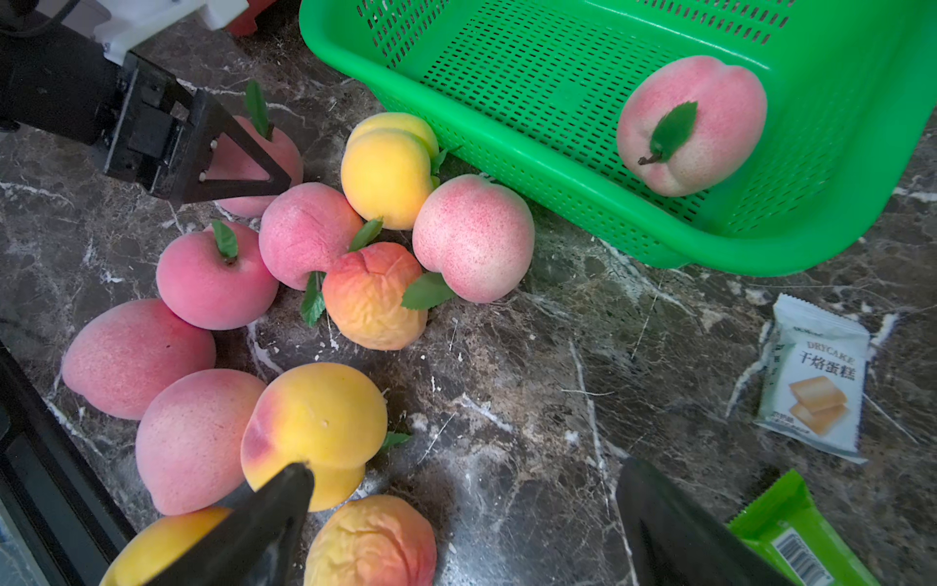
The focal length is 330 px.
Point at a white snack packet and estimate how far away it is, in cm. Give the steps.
Position in the image: (815, 381)
Opposite edges: (810, 444), (831, 313)
Size in the image = √((831 − 810)² + (444 − 313)²) = 133 px
Real size ≈ 8.3 cm
Distance = focal length × real size ÷ size in the image = 330 × 8.3 ÷ 133 = 20.6 cm
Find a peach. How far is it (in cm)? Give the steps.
Position in the image: (727, 92)
Opposite edges: (645, 80), (740, 165)
Size in the image = √((740 − 645)² + (165 − 80)²) = 127 px
Real size ≈ 7.7 cm
Distance = focal length × real size ÷ size in the image = 330 × 7.7 ÷ 127 = 20.0 cm
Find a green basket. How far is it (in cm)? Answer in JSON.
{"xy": [519, 76], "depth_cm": 31.2}
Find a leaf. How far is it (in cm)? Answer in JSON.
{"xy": [427, 291], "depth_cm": 21.6}
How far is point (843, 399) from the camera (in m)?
0.195
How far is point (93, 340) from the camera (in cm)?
21.7
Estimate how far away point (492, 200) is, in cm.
19.9
